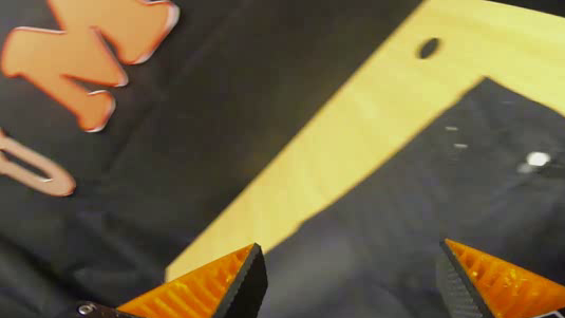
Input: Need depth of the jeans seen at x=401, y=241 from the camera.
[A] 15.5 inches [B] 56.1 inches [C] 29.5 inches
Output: A
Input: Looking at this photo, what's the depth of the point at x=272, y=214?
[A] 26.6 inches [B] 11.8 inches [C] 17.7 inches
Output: A
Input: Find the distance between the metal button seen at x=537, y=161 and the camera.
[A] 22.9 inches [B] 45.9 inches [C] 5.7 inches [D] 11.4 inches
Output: D
